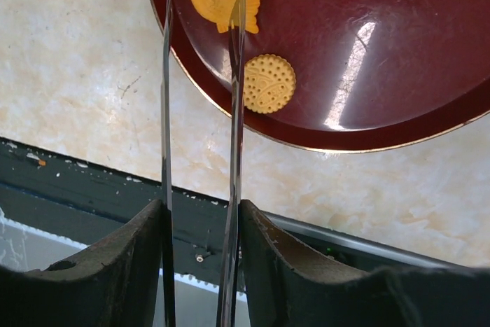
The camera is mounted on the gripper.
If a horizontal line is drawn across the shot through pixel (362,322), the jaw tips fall above it.
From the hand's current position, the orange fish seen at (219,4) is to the right.
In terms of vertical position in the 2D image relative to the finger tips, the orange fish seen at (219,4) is further up.
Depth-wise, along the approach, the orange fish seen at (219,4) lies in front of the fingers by 16 centimeters.
